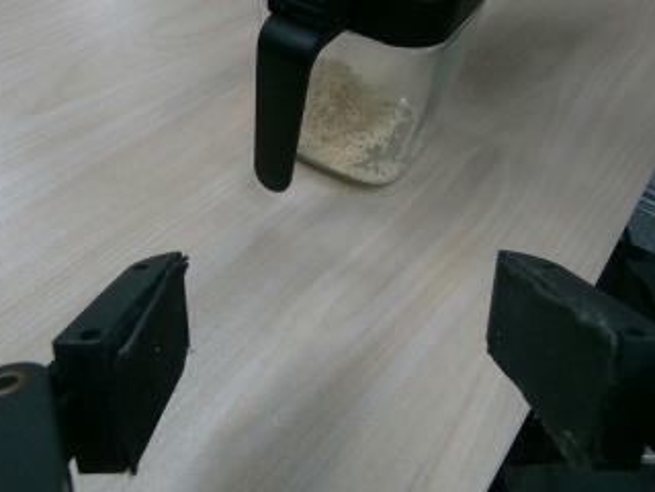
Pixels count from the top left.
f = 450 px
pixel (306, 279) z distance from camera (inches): 6.5
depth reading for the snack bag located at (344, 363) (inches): Can't see any snack bag.
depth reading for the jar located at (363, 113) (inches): 6.7
